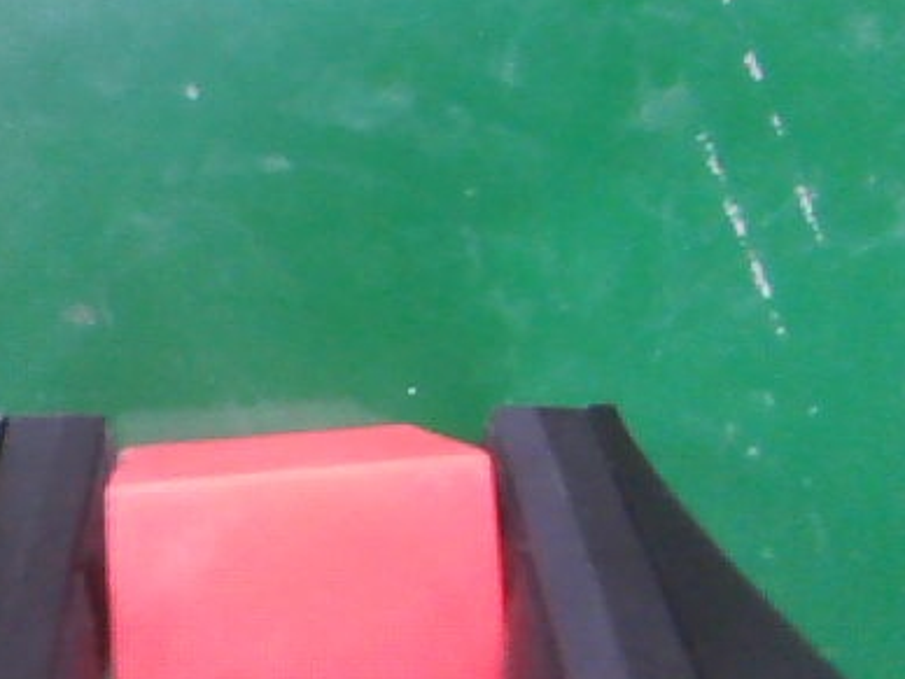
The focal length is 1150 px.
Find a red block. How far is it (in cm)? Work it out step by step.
Pixel: (309, 586)
Opposite edges: (116, 638), (500, 614)
Apparent span = √((500 − 116)² + (638 − 614)²) = 385 px
Actual span ≈ 3.3 cm
Distance from the camera = focal length × actual span / apparent span = 1150 × 3.3 / 385 = 9.9 cm
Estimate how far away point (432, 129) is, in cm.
14.4
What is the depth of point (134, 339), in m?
0.137
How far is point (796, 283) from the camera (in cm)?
14.8
